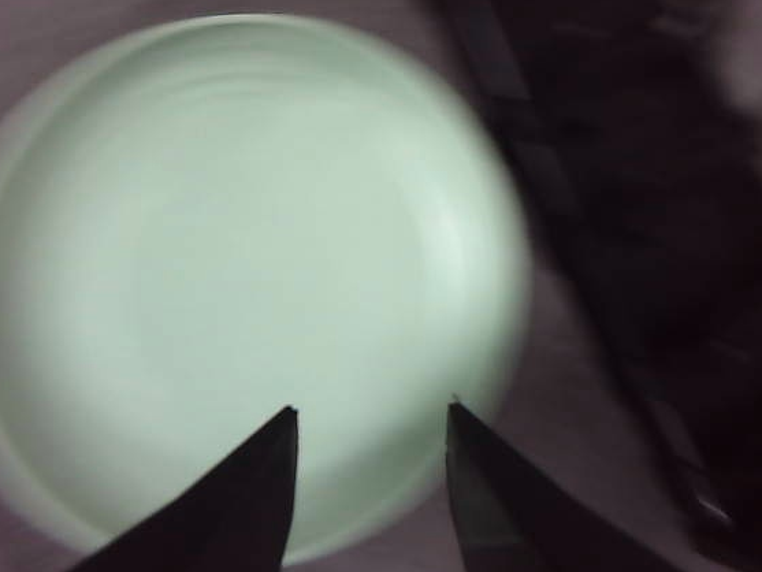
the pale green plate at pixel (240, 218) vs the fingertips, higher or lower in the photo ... higher
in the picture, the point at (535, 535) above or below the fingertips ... below
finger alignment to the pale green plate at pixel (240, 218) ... 6cm left, 0cm up
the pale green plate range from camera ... 26cm
